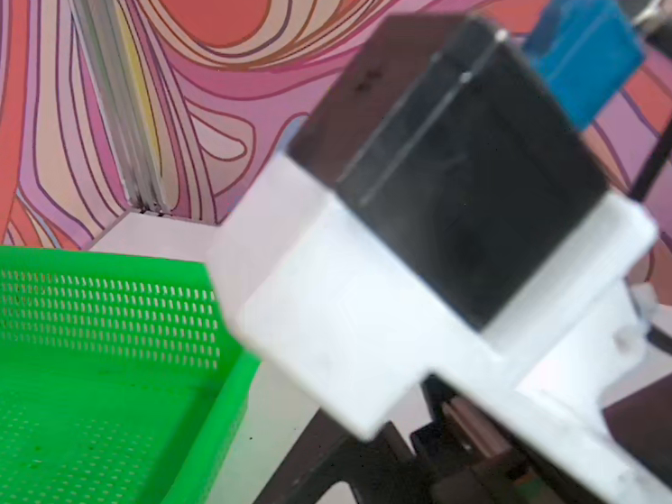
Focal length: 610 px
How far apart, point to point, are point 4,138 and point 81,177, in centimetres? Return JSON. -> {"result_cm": 11.4}
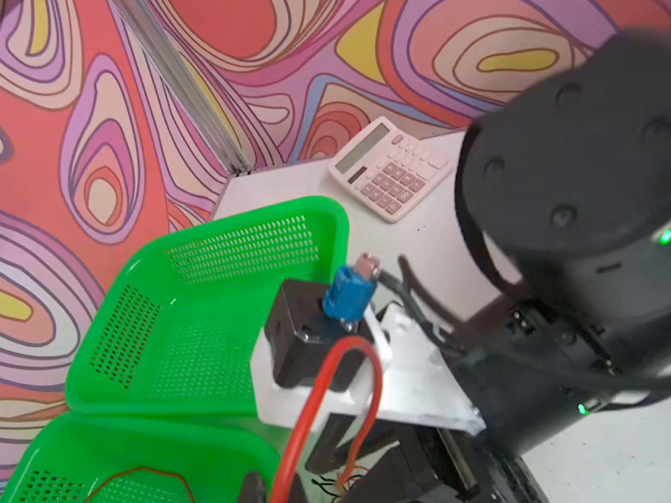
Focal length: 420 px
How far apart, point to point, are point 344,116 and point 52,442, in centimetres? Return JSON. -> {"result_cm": 63.7}
